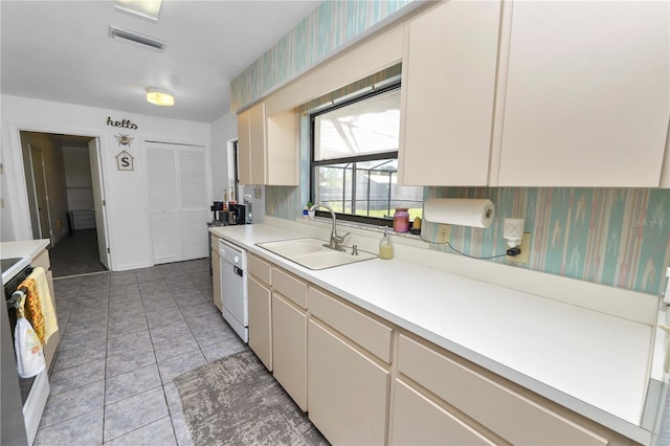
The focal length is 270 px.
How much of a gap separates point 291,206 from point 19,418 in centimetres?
207

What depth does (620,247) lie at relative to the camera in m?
0.92

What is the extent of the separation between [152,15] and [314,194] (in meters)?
1.68

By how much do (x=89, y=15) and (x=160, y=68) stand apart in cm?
78

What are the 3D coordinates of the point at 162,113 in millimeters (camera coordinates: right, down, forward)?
(-2616, -1662, 4098)

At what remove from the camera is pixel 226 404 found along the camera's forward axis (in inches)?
64.3

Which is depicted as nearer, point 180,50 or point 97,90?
point 180,50

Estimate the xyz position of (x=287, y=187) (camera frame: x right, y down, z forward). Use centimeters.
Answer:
(-49, -36, 276)

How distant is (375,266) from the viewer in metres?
1.49

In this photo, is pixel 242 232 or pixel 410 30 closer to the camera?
pixel 410 30

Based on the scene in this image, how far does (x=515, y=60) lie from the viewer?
2.83 ft

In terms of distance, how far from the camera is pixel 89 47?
217 centimetres

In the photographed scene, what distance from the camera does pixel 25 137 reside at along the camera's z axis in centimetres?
416

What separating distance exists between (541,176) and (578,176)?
0.09 meters

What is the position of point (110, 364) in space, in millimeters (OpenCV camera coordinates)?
(-1662, 1050, 1997)

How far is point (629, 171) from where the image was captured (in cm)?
70

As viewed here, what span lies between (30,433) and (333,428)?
1499mm

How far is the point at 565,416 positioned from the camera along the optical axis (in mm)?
606

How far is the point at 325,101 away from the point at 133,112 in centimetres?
353

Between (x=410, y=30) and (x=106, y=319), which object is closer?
(x=410, y=30)

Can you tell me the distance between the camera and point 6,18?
5.81ft

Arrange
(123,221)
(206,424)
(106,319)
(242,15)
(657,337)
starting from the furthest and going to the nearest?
(123,221), (106,319), (242,15), (206,424), (657,337)

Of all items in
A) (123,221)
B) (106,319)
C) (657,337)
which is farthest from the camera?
(123,221)
